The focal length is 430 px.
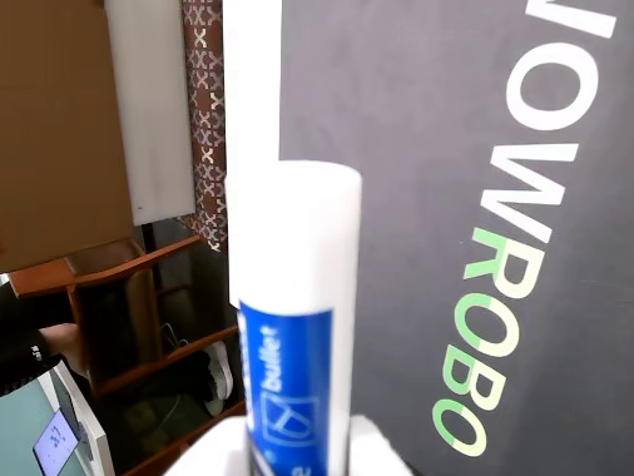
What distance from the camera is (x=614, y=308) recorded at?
206 millimetres

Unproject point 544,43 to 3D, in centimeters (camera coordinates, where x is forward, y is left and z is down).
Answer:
(19.9, -10.4, -8.9)

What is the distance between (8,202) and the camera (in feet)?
1.950

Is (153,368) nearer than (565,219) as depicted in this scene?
No

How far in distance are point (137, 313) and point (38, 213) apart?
978 millimetres

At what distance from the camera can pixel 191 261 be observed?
6.167 ft

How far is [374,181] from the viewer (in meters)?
0.293

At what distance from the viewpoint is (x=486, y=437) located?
0.279 m

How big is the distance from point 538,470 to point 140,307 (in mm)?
1480

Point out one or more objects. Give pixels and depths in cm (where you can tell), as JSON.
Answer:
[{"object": "cardboard box", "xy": [24, 104], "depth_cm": 55.8}, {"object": "blue marker", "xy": [292, 342]}, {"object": "dark grey mat", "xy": [444, 154], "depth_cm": 25.0}]

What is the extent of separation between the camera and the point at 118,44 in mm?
603

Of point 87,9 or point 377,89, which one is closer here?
point 377,89

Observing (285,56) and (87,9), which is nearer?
(285,56)

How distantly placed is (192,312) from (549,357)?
6.297 ft

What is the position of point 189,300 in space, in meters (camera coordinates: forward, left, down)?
(1.994, 0.583, 0.284)

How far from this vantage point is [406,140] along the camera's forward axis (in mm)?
266

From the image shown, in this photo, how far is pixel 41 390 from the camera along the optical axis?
203.1 centimetres

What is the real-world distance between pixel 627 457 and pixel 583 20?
211 millimetres
